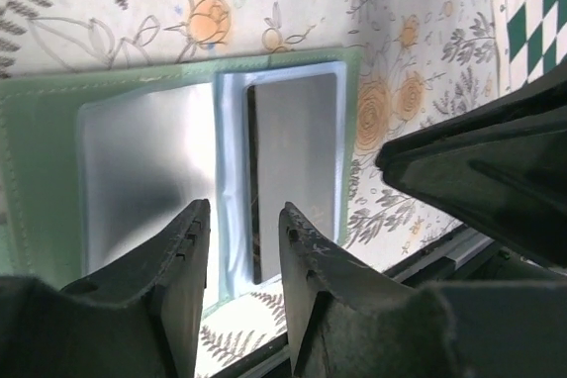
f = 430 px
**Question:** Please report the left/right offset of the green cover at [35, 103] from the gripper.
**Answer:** left 2.3 inches

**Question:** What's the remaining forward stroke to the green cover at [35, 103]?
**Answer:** 0.3 inches

